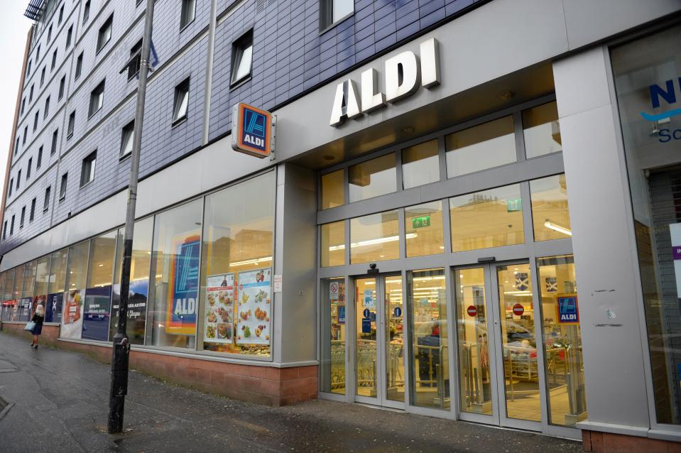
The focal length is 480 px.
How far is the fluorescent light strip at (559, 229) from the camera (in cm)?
657.4
